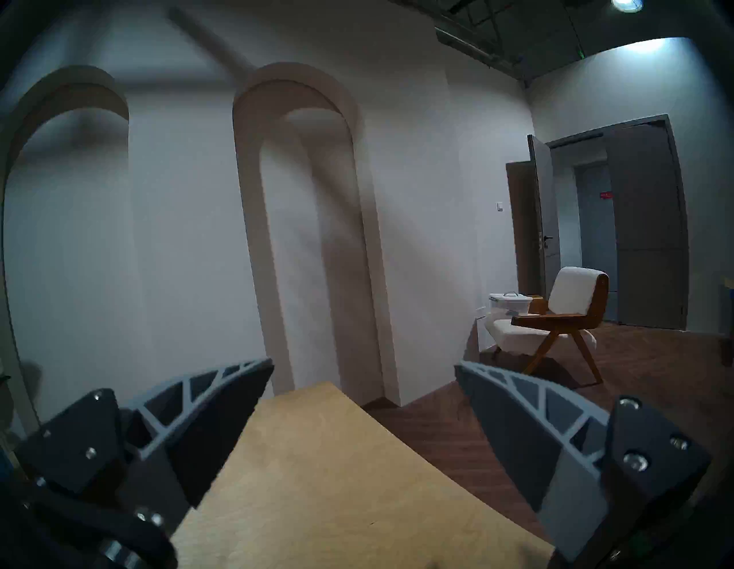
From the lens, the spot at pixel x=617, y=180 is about 239.5 cm away.
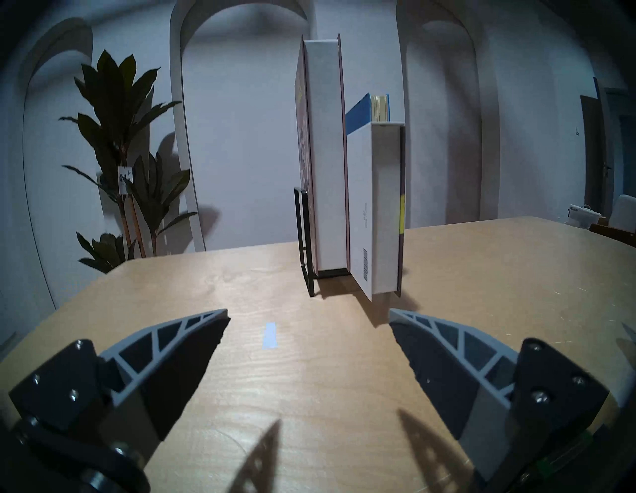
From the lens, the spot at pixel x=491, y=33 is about 129.8 cm away.
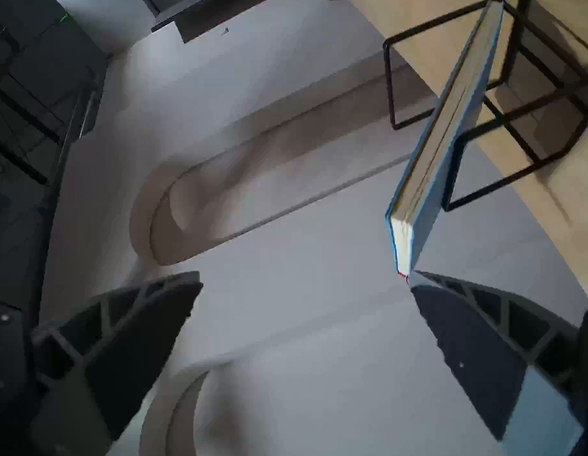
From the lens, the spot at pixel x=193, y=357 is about 136.3 cm away.
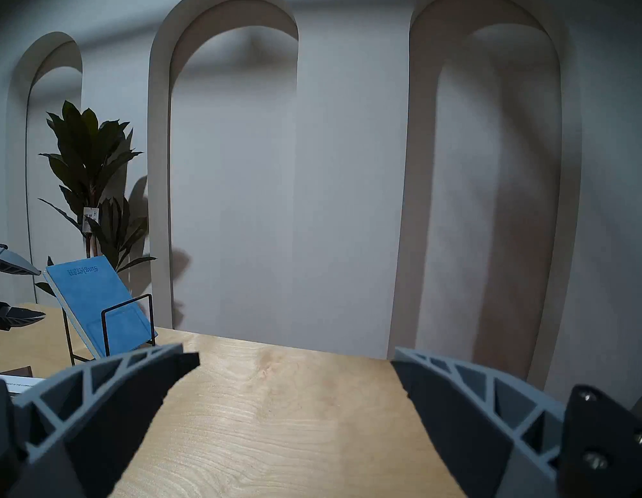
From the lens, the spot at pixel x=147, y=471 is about 32.2 cm away.
